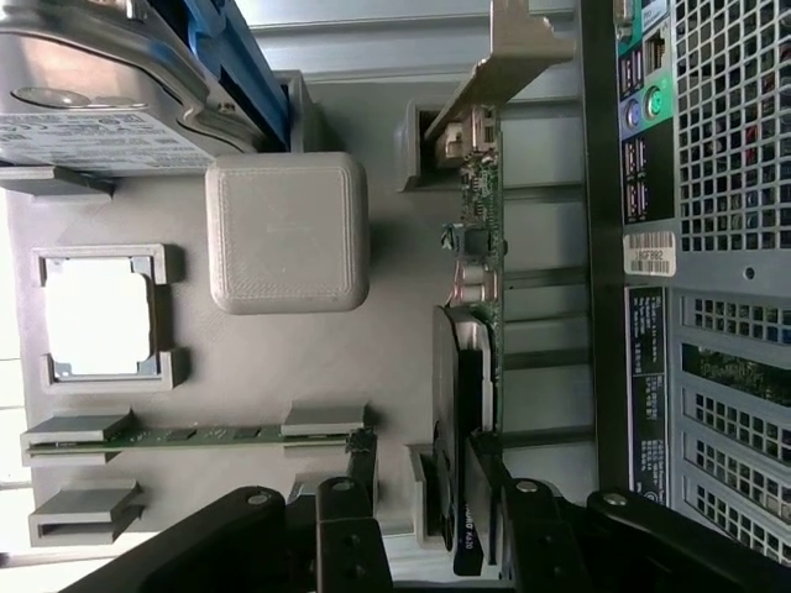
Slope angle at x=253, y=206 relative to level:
4°
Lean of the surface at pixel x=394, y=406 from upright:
90°
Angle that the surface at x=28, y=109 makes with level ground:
89°
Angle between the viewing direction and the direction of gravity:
5°
